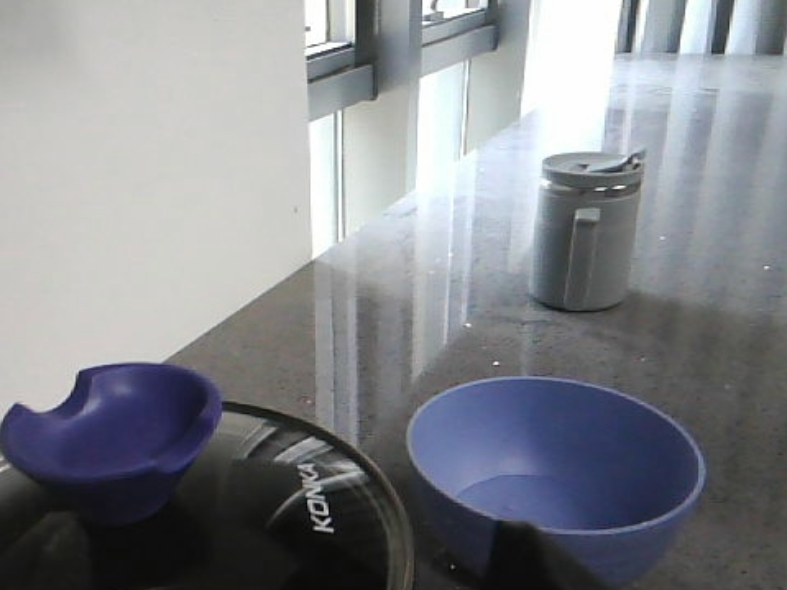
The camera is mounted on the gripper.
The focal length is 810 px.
Physically, the grey canister at 590,188 is about 14.3 centimetres in length.
Comparing how far the light blue bowl at 579,459 and the grey canister at 590,188 are from the camera, the farther is the grey canister.
The lid knob at 133,424 has a depth from the camera of 23.6 centimetres.
